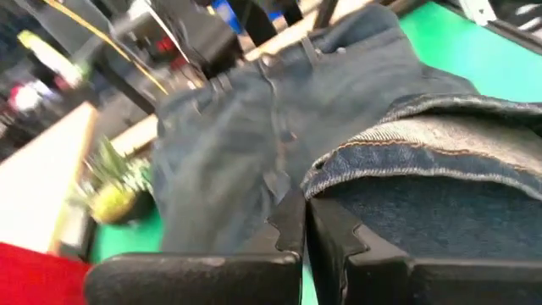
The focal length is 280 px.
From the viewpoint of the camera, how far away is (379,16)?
1.193 ft

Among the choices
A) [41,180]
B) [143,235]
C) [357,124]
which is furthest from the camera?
[41,180]

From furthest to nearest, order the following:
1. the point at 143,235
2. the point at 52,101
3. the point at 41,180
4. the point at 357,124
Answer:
1. the point at 52,101
2. the point at 41,180
3. the point at 143,235
4. the point at 357,124

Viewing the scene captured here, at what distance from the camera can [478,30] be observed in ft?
1.212

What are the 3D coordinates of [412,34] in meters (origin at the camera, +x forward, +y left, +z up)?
(0.421, -0.216, 0.187)

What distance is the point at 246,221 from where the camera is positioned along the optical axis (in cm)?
30.6

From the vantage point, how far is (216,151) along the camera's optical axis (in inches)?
14.18

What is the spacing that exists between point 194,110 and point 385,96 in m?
0.276

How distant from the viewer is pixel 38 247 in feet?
1.919

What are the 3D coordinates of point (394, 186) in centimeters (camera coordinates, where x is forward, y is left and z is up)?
(12.5, -5.5, -1.4)

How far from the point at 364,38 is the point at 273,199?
0.256 metres

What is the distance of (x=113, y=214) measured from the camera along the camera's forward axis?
416mm

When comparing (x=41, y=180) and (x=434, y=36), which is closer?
(x=434, y=36)

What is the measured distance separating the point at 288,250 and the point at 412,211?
9.1 centimetres

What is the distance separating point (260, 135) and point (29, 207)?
0.736m

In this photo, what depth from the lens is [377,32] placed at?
0.372m

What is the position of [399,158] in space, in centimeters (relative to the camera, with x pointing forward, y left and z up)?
(9.9, -4.6, -0.1)

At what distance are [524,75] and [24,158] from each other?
4.397 feet

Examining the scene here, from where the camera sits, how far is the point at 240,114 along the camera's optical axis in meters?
0.387

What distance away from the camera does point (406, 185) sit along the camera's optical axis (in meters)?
0.126

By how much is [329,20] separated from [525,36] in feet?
0.822

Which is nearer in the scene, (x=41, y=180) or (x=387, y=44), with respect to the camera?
(x=387, y=44)

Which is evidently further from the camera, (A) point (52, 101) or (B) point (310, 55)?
(A) point (52, 101)
